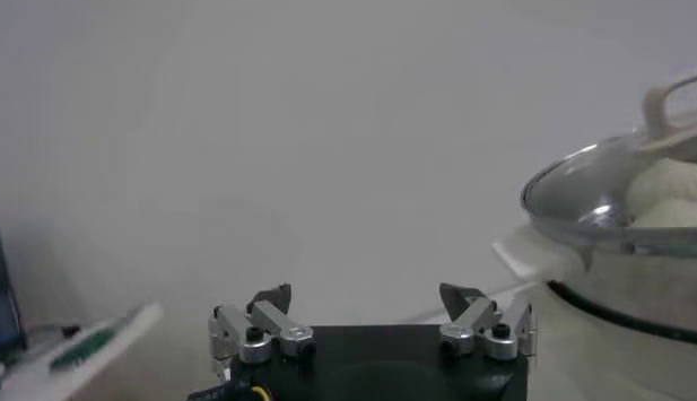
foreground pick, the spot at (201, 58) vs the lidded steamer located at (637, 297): the lidded steamer located at (637, 297)
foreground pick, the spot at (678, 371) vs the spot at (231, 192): the spot at (678, 371)
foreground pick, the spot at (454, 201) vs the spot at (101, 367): the spot at (101, 367)
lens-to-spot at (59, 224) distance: 67.6 cm
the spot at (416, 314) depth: 65.1 cm
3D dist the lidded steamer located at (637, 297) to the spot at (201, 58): 63.9 cm
